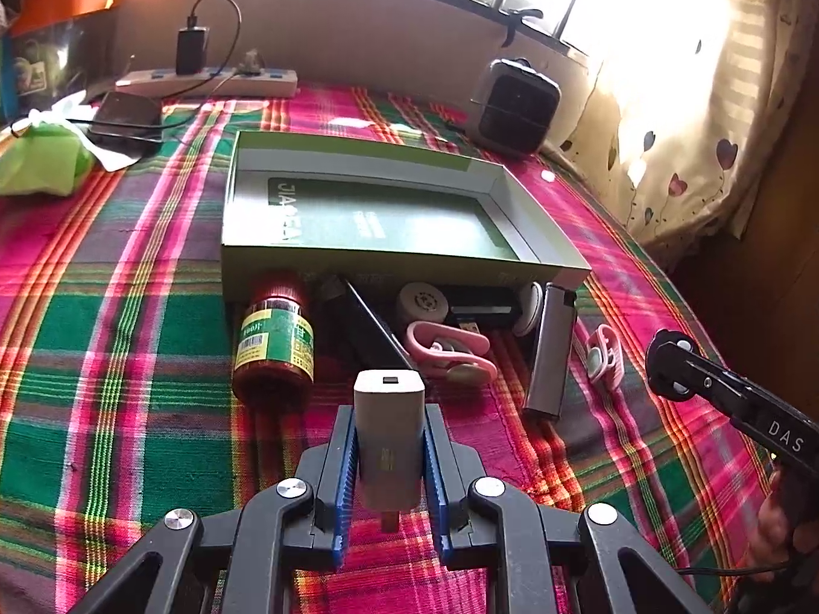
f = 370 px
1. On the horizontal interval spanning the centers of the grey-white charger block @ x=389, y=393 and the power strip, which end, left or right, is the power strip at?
Left
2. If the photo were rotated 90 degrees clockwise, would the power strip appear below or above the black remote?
Above
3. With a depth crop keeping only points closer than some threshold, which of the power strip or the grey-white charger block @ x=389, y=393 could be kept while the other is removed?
The grey-white charger block
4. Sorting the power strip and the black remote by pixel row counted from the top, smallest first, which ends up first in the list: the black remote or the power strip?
The power strip
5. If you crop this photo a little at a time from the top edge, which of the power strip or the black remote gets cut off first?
The power strip
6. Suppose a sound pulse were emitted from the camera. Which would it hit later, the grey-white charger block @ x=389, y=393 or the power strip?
The power strip
